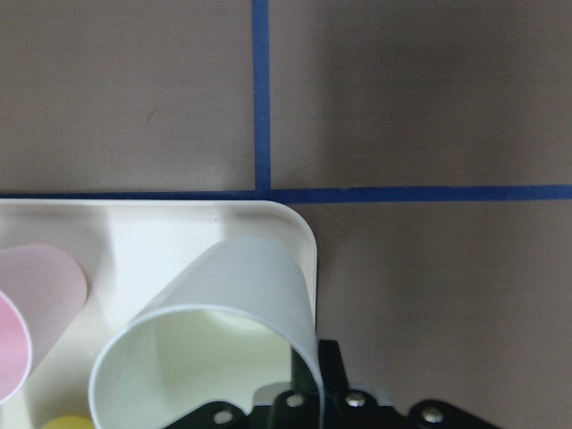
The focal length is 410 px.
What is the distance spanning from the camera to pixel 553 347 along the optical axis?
0.293m

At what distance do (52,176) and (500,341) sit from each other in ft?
1.055

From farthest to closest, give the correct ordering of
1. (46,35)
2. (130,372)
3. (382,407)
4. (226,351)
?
(46,35) > (226,351) > (130,372) > (382,407)

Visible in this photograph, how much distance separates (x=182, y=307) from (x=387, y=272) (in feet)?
0.596

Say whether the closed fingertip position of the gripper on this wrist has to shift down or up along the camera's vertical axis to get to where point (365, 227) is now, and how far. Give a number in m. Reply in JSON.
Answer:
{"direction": "up", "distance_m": 0.050}

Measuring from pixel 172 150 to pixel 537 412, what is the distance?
12.56 inches

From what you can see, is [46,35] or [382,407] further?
[46,35]

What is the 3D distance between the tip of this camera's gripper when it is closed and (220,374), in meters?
0.059

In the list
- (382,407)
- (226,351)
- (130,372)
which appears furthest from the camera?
(226,351)

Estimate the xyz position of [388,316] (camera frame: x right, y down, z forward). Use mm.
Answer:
(69, 70, 287)

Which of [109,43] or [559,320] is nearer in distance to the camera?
[109,43]

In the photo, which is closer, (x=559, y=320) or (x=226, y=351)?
(x=226, y=351)

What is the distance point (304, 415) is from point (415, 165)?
0.196 meters

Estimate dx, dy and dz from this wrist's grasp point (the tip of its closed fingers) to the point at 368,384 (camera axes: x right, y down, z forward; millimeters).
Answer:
(45, 63, 135)

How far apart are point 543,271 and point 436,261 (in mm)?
74

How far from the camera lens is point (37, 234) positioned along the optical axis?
0.883 feet

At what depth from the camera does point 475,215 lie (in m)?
0.273

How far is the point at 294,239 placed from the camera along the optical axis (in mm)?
271

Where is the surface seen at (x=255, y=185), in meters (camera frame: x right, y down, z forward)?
(-0.021, -0.020, 0.268)

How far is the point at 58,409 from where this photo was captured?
294 millimetres

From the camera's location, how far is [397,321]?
0.943 feet

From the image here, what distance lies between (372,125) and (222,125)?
0.094 m

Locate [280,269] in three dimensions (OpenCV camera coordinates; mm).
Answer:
(-4, 24, 186)

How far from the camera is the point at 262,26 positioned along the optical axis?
248 mm

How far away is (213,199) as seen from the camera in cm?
27.0

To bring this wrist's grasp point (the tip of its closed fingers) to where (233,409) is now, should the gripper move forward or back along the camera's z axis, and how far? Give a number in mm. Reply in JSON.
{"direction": "back", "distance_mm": 53}

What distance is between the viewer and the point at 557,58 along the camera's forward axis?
0.254 metres
